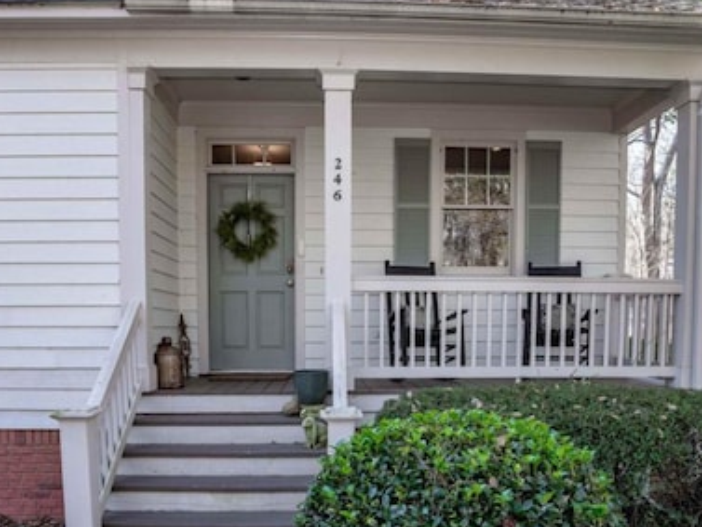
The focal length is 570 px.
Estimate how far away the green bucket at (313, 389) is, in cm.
434.8
